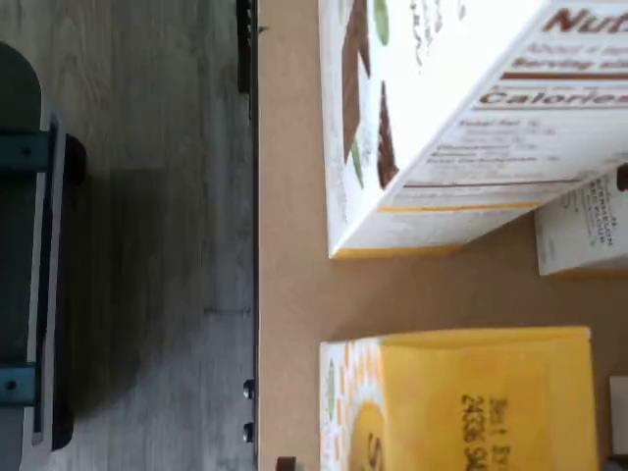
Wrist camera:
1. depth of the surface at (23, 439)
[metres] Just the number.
0.592
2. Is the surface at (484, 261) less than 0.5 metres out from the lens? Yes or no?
Yes.
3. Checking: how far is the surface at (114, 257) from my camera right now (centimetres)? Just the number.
95.7
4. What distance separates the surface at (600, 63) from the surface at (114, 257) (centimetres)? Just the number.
95.3
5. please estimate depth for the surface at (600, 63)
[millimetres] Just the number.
81
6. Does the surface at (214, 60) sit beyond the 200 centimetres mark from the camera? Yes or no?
No.
